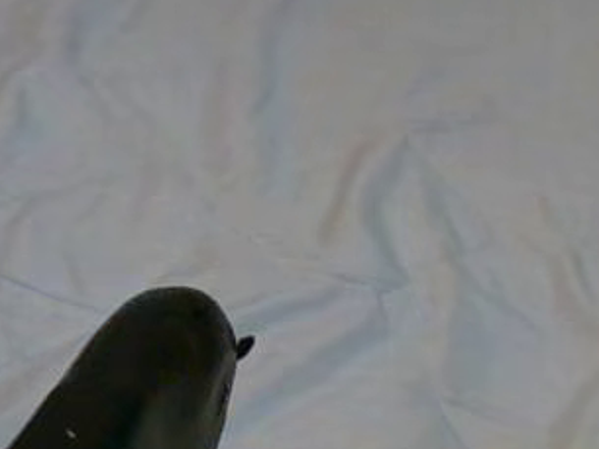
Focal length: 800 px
What distance is the surface at (598, 26) from the camera at?
1: 28.0 centimetres
2: 60.1 centimetres
Answer: 2
Which is closer to the camera if you compare the surface at (118, 338) and the surface at (73, 448)?
1: the surface at (118, 338)
2: the surface at (73, 448)
Answer: 2
Need depth of the surface at (421, 363) from the camera.
1: 31.5 centimetres
2: 47.3 centimetres
3: 106.8 centimetres
4: 71.1 centimetres
Answer: 1
Range to the surface at (550, 136)?
1: 90.2 centimetres
2: 46.7 centimetres
Answer: 2
